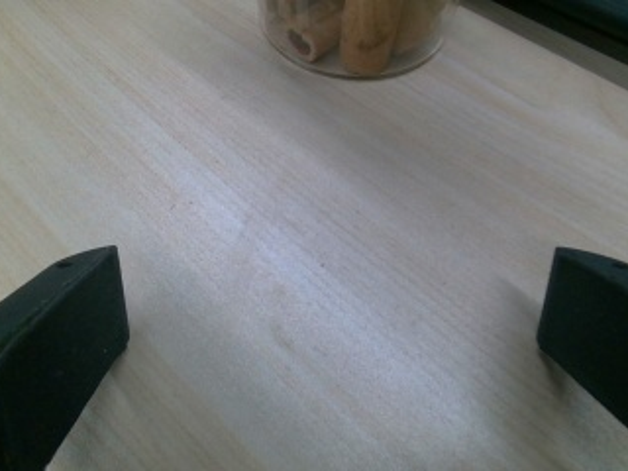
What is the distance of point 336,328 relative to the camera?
0.10 m

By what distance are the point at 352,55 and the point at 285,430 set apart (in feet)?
0.34

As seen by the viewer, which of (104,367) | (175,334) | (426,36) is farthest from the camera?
(426,36)

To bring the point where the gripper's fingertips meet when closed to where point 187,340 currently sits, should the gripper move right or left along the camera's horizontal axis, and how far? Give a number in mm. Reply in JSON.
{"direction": "left", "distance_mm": 32}

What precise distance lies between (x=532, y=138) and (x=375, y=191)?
0.05 m

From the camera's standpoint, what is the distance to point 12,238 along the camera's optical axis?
0.10 meters

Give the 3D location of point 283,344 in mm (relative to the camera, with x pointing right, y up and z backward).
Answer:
(-7, -24, -96)

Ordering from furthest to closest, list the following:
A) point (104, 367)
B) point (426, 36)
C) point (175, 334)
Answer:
point (426, 36) → point (175, 334) → point (104, 367)

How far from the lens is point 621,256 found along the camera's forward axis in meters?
0.11

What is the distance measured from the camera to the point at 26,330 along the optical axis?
5.4 centimetres

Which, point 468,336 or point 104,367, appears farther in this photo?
point 468,336

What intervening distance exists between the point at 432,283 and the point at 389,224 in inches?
0.72

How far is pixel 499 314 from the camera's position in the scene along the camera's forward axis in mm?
101

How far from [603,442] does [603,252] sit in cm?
4.5

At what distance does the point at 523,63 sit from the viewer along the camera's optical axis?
5.50 inches

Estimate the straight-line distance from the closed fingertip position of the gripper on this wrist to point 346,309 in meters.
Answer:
0.02

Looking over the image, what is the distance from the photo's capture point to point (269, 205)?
0.367 ft

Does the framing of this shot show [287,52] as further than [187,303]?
Yes

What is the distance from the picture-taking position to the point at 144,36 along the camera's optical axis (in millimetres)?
139

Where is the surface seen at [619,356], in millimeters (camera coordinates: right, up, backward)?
(49, -19, -70)

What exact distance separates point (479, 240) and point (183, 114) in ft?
0.29

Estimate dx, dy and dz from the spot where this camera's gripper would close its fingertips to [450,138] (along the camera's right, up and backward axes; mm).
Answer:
(36, 34, -12)

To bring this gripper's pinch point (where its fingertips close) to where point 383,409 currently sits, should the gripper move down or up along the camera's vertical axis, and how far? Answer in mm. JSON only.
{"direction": "down", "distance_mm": 30}

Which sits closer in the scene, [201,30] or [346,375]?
[346,375]

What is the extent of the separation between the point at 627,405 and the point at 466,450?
0.102ft

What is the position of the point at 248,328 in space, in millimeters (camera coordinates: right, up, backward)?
(-15, -21, -97)

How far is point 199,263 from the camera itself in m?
0.10
